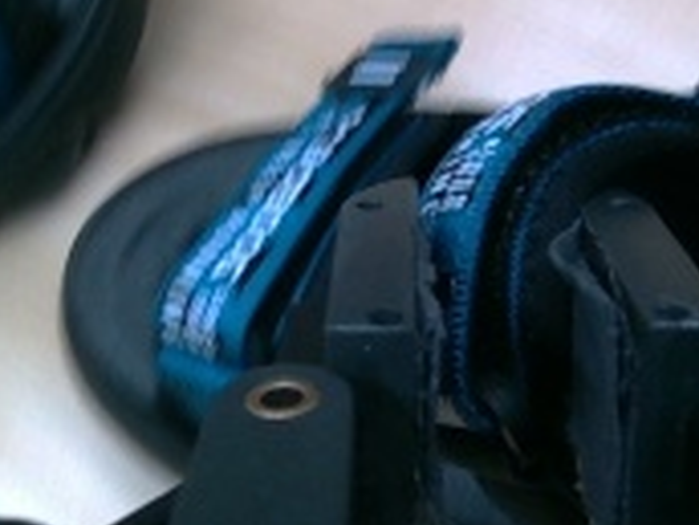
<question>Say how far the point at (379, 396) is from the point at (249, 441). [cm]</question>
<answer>1.3 centimeters</answer>
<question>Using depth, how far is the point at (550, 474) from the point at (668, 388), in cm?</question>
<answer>2.4 centimeters</answer>
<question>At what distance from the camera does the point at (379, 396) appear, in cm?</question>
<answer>7.3 centimeters</answer>
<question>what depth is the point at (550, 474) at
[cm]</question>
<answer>9.1 centimeters</answer>
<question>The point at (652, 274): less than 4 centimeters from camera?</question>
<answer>no</answer>
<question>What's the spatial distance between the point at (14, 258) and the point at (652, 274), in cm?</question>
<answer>16.0 centimeters</answer>
